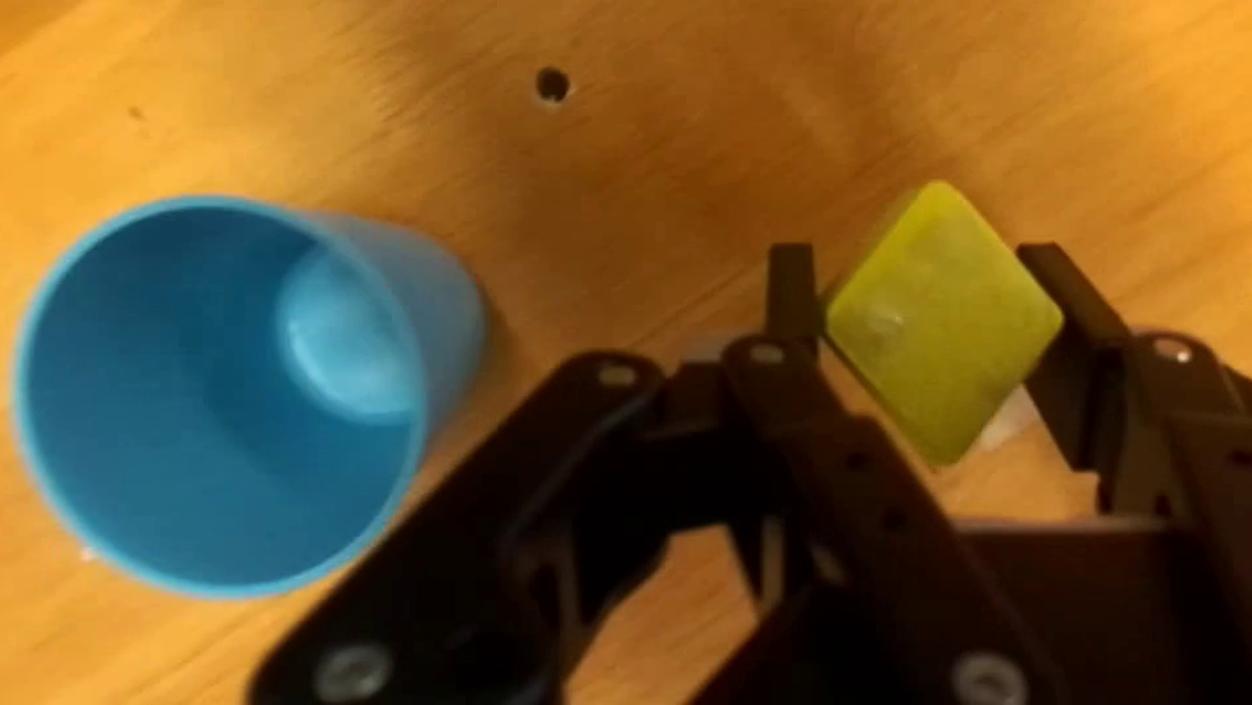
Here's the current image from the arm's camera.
The depth of the yellow-green block at pixel column 944, row 321 relative to the cup, from the camera's perspective: closer.
If the yellow-green block at pixel column 944, row 321 were picked up and set down at the cup, it would have traveled across the image to the left.
